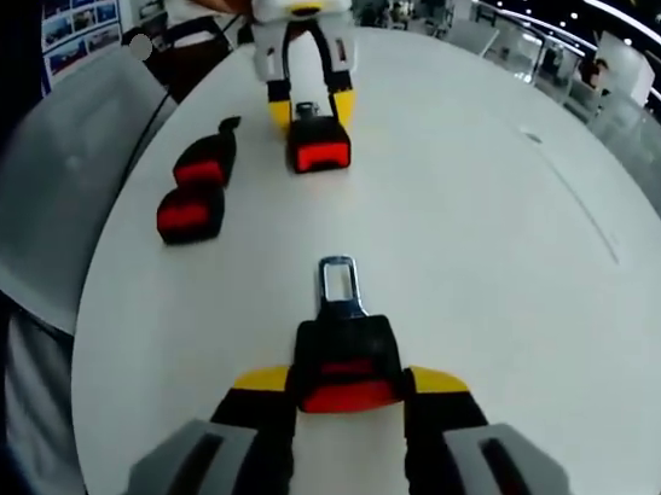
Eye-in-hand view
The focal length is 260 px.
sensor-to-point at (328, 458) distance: 9.9cm
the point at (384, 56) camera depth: 54.6cm
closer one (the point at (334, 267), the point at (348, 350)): the point at (348, 350)
